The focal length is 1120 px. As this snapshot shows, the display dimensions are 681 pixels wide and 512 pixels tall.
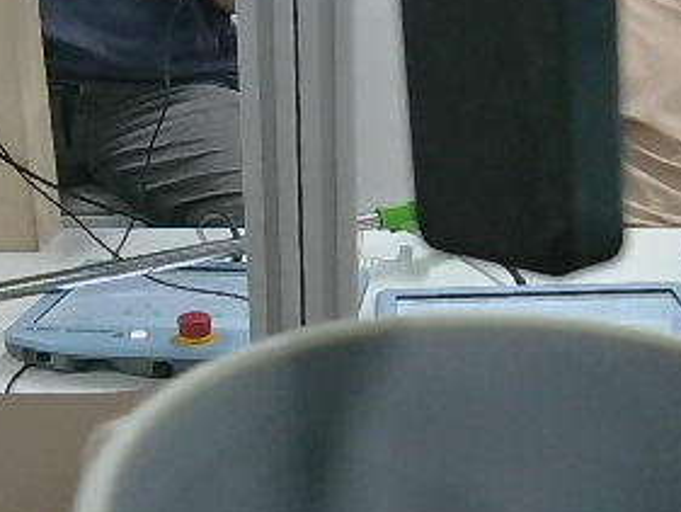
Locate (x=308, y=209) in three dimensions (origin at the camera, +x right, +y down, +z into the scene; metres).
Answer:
(-0.017, -0.025, 0.613)

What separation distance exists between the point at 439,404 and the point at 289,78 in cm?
46.6

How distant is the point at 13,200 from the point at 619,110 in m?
1.187

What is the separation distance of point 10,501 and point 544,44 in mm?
485

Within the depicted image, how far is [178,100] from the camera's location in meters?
1.574

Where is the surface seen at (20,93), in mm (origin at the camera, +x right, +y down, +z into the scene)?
(-350, -177, 1251)

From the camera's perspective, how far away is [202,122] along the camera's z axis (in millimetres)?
1523

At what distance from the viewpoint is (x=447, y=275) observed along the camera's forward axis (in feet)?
3.890

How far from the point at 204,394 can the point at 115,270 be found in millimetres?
1000

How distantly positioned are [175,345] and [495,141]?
79.4 cm

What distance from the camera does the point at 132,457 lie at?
0.370 ft

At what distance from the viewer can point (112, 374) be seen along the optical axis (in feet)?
3.096

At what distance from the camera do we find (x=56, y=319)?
1.007m

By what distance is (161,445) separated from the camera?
117mm

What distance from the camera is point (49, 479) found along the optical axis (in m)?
0.589

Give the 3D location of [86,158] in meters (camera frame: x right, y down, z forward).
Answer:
(-0.354, -0.135, 1.584)

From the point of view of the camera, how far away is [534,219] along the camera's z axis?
161mm

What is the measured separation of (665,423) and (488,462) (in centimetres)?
2.3
